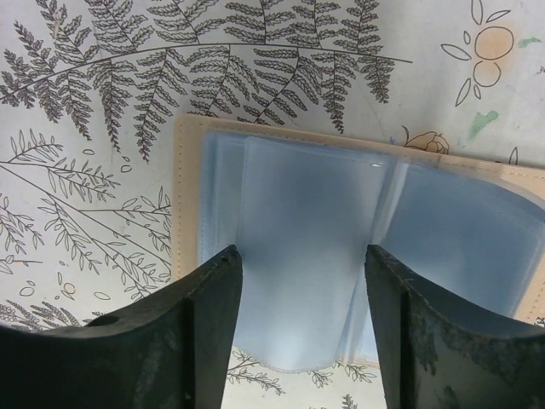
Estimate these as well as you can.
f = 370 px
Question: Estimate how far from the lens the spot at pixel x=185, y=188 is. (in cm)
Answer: 15.9

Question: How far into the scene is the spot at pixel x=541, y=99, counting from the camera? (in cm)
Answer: 12.3

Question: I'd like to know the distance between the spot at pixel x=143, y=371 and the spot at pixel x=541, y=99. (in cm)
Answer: 14.7

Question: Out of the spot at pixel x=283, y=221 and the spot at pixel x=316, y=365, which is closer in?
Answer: spot at pixel x=283, y=221

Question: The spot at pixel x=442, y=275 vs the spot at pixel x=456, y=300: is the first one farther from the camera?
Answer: yes

